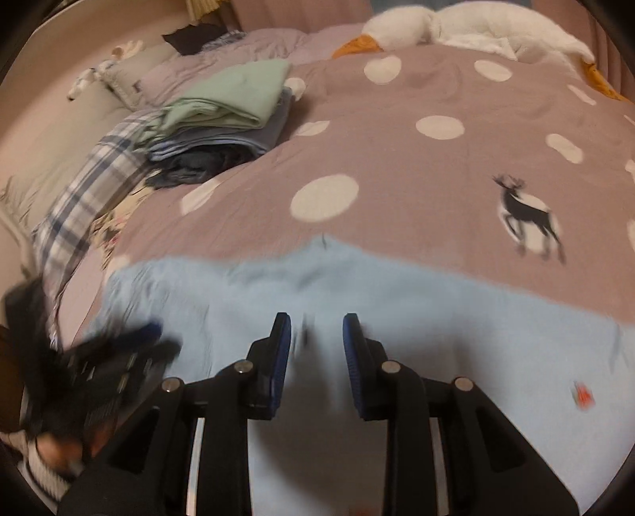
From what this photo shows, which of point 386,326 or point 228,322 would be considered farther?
point 228,322

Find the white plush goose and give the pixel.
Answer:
[456, 23]

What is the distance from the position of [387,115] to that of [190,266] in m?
0.324

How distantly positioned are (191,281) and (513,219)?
0.306 meters

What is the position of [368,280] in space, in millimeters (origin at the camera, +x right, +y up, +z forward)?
(33, -15, 160)

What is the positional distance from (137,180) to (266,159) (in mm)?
418

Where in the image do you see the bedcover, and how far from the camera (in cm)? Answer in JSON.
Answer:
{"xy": [416, 166], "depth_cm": 23.1}

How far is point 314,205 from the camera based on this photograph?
0.782ft

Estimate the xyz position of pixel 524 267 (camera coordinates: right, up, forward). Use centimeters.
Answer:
(15.9, -0.8, 13.8)

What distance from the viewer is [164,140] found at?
0.892 ft

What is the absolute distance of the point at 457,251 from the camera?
6.58 inches

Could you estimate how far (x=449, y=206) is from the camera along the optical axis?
0.191 meters

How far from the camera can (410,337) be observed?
0.427 feet

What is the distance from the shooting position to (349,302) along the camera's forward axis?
0.154 metres

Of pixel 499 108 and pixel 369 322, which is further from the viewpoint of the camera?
pixel 499 108

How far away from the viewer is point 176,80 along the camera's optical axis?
529mm

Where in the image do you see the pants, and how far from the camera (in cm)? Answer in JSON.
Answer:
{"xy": [397, 302], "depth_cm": 14.5}

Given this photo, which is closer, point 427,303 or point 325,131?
point 427,303

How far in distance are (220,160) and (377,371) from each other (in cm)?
33.8

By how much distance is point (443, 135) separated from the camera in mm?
248
